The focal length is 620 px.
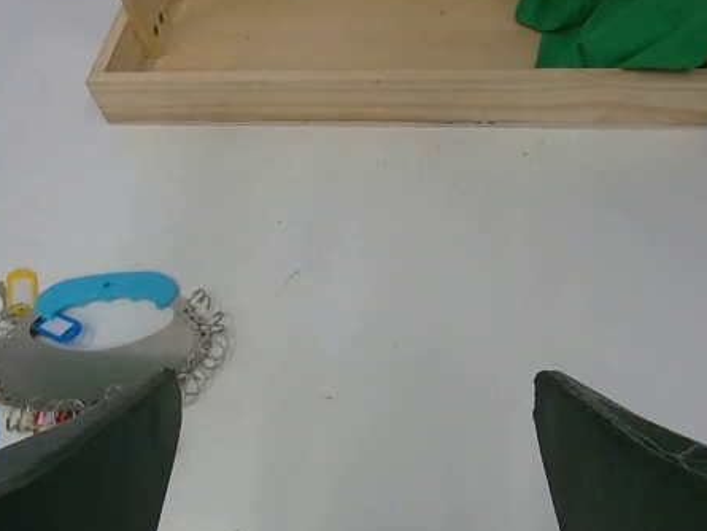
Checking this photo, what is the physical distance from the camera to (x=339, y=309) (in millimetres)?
480

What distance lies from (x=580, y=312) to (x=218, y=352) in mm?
274

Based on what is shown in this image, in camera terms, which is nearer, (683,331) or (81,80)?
(683,331)

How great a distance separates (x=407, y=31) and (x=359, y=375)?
38.7cm

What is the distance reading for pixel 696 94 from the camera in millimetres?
519

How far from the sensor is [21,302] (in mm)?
512

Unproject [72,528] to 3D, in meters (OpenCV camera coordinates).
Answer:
(-0.043, 0.040, 0.092)

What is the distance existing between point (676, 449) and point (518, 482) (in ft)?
1.066

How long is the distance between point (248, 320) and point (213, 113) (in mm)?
225

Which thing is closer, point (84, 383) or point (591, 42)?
point (84, 383)

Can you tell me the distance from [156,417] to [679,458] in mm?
99

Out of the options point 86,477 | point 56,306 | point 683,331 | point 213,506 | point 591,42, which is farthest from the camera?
point 591,42

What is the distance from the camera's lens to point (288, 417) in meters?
0.433

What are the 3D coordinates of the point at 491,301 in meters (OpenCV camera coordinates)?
(0.105, 0.028, 0.470)

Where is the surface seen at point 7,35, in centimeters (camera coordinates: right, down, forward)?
(-39.5, -26.1, 72.9)

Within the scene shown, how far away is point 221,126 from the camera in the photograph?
60.8cm

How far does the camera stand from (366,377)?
0.445 meters

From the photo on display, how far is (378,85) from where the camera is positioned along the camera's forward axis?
550mm

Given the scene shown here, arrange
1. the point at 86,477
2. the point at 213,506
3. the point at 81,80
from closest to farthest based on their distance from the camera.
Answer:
the point at 86,477
the point at 213,506
the point at 81,80

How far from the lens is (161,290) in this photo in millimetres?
504

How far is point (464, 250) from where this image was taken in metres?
0.499

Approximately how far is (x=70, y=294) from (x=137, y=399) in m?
0.429

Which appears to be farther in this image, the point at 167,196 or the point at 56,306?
the point at 167,196
